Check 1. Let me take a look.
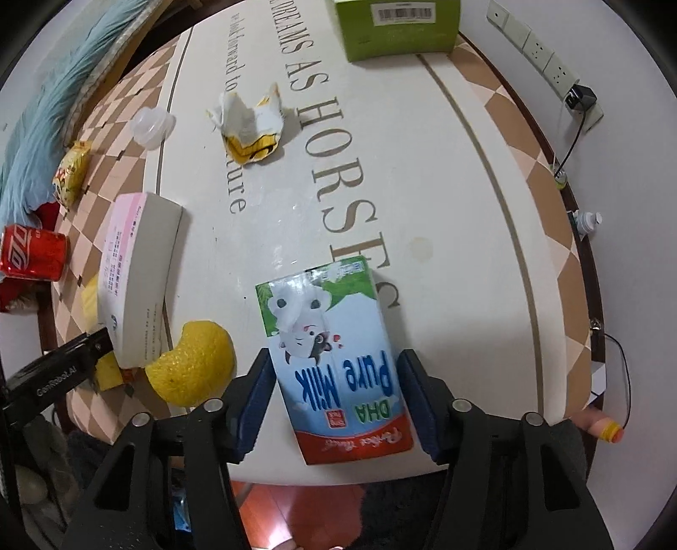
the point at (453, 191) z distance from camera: 12.4 cm
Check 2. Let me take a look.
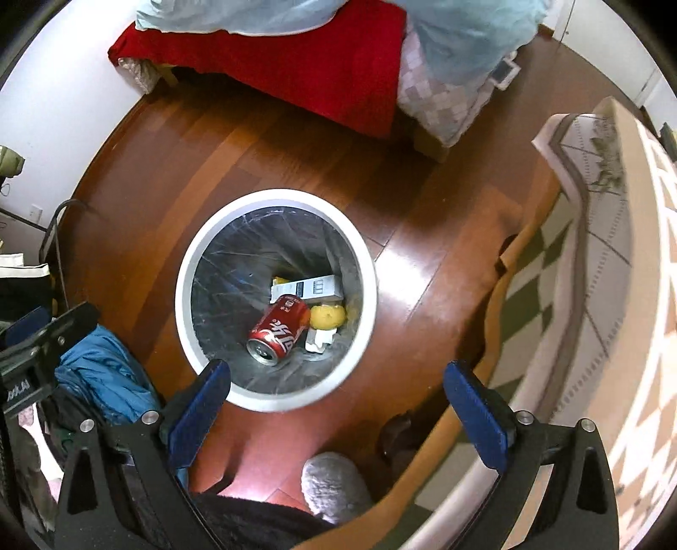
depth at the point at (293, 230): 34.6 cm
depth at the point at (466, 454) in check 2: 16.8 cm
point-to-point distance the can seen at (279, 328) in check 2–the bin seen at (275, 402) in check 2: 13.4 cm
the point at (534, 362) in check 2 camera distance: 16.6 cm
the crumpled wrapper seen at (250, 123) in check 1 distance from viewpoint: 14.1 cm
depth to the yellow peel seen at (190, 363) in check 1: 12.2 cm
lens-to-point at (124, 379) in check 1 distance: 14.6 cm
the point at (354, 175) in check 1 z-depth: 13.4 cm
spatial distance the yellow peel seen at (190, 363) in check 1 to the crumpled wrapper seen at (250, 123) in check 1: 15.2 cm
